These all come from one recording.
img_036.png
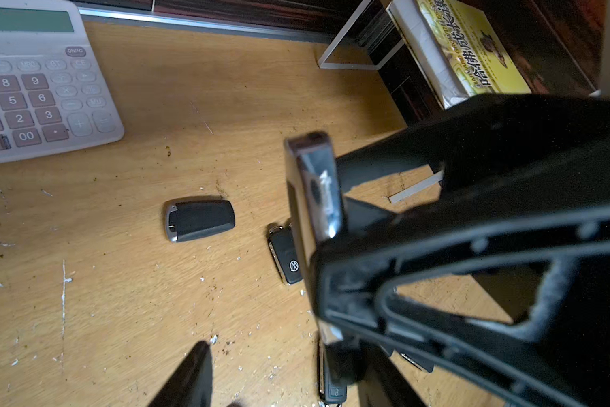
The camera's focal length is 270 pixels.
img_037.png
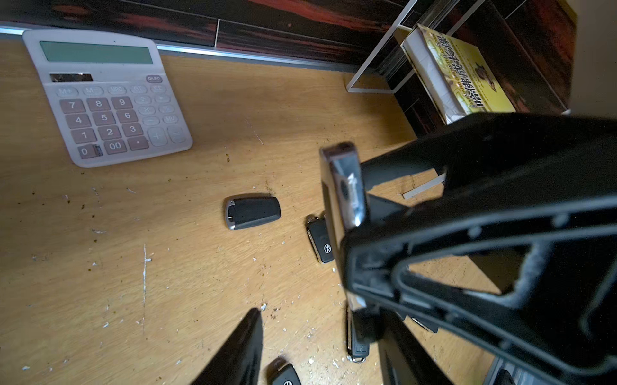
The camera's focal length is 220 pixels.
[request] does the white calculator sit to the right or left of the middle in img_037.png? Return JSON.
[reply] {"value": "left"}
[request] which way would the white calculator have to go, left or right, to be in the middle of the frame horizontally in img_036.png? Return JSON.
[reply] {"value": "right"}
